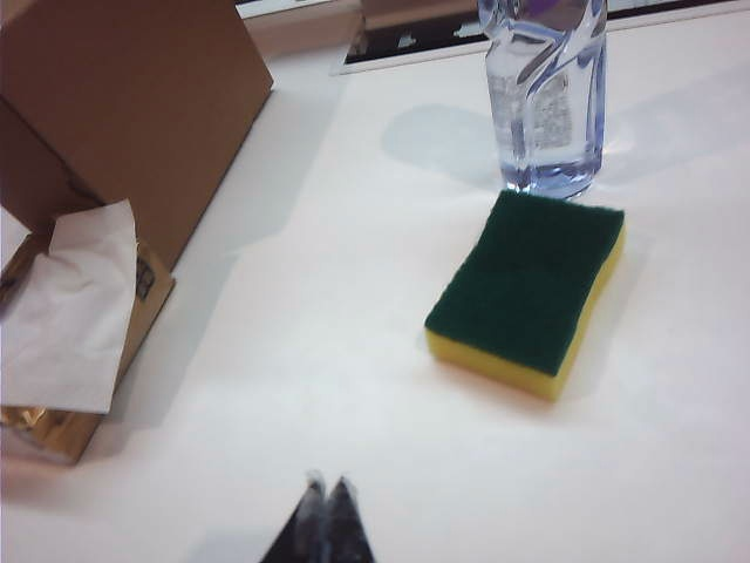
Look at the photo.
Would you mind estimating how wide the sponge is?
Width-wise, the sponge comes in at 6.7 centimeters.
How long is the sponge from one end to the other?
The maximum extent of the sponge is roughly 10.5 centimeters.
If you measured straight from the bottle at pixel (x=547, y=52) to the brown cardboard box at pixel (x=131, y=99) with a ruler, what would you get?
A straight line from the bottle at pixel (x=547, y=52) to the brown cardboard box at pixel (x=131, y=99) would be 26.6 centimeters long.
Would you say the bottle or the brown cardboard box at pixel (x=131, y=99) is farther from the camera?
Of the bottle and the brown cardboard box at pixel (x=131, y=99), the more remote from the camera is the brown cardboard box.
